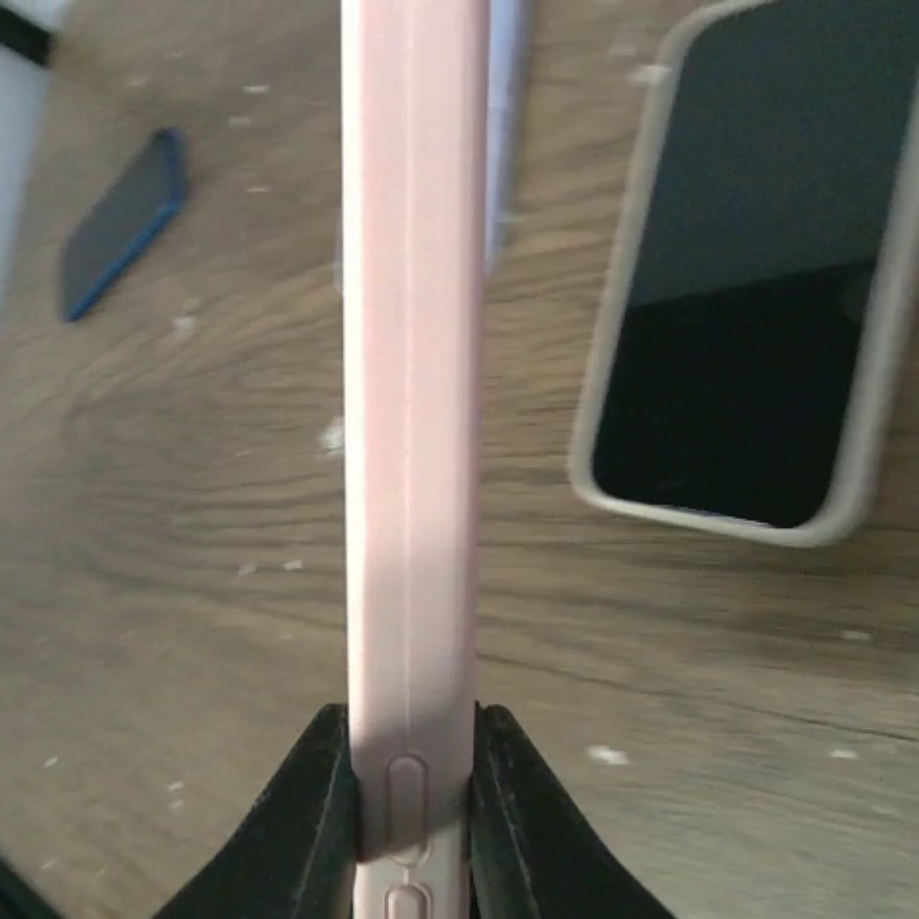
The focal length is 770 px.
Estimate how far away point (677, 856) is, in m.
0.199
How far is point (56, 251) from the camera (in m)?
0.616
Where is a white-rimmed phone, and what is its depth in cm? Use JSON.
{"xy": [770, 241], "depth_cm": 19.9}
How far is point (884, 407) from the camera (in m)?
0.184
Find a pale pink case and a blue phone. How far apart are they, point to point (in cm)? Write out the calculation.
Pale pink case: pixel (415, 58), depth: about 6.1 cm
Blue phone: pixel (142, 202), depth: about 49.4 cm
Gap across the image: about 21.9 cm
Depth gap = 49.4 - 6.1 = 43.3 cm
Distance = sqrt(gap across the image^2 + depth gap^2) = sqrt(21.9^2 + 43.3^2) = 48.5 cm
